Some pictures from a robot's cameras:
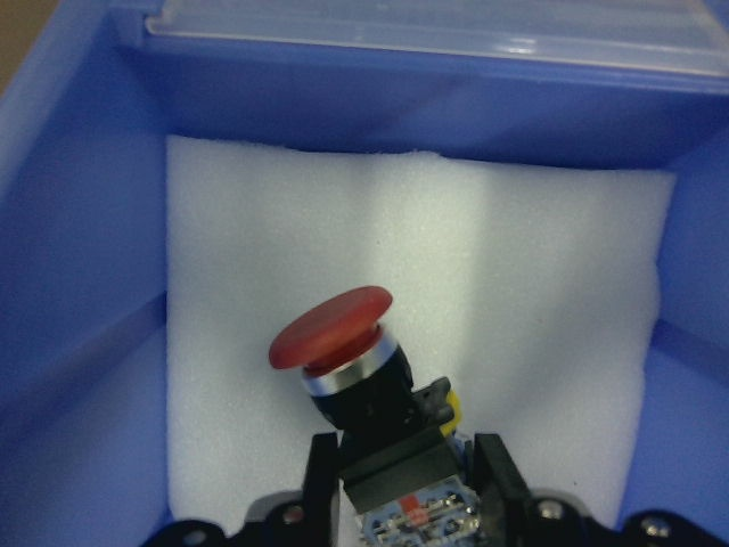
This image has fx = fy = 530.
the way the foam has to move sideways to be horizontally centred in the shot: left.
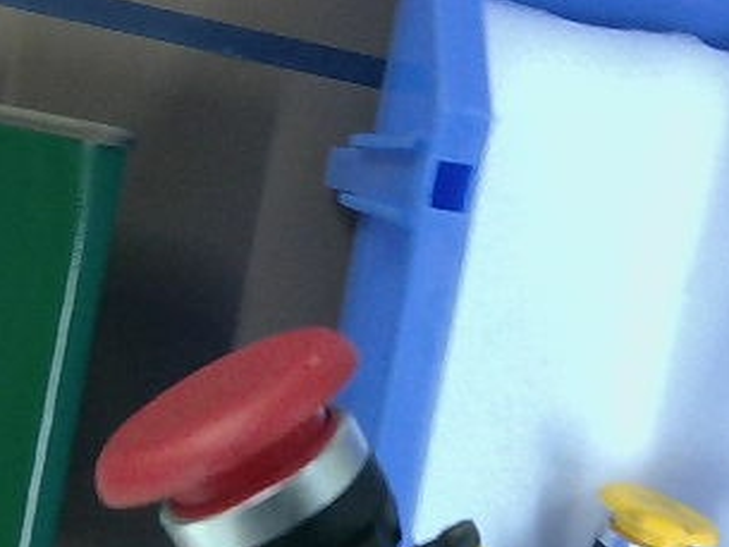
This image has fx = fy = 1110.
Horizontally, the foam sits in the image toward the right.
